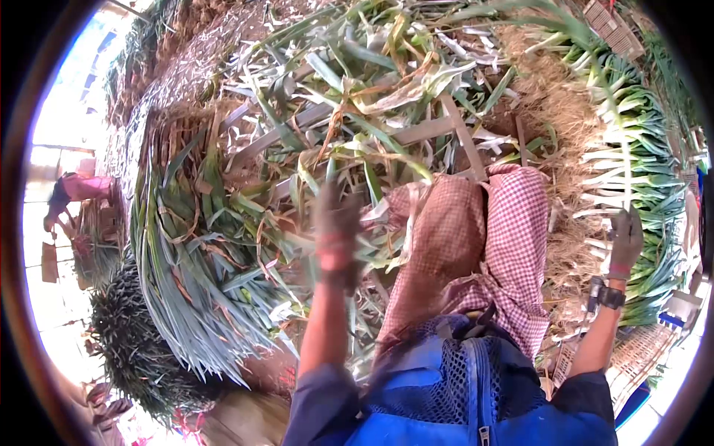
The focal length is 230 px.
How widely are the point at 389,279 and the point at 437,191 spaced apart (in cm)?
36.6

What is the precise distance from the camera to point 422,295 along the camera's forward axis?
403 mm

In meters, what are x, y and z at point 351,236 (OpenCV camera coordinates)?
(-0.035, 0.017, 0.370)

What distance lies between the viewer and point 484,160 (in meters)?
0.757

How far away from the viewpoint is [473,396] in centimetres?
17.0

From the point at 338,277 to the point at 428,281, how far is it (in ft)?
0.564

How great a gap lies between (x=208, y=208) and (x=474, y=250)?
26.19 inches

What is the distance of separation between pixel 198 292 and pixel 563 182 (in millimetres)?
1240

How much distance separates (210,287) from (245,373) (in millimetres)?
897

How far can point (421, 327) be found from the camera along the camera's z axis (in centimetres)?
37.8

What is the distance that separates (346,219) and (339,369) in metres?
0.239

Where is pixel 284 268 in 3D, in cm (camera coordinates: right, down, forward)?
(-31.4, 15.2, 76.0)

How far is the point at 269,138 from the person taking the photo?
0.578m

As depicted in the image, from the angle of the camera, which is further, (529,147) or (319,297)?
(529,147)

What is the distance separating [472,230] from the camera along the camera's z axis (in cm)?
41.4

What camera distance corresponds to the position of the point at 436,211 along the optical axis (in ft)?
1.438

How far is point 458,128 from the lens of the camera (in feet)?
1.623

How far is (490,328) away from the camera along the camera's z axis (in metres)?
0.340

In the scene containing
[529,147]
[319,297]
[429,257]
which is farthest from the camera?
[529,147]

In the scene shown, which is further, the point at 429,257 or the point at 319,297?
the point at 429,257

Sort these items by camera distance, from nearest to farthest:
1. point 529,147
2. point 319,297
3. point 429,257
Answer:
point 319,297, point 429,257, point 529,147

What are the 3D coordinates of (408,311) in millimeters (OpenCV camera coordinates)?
(68, 160, 401)
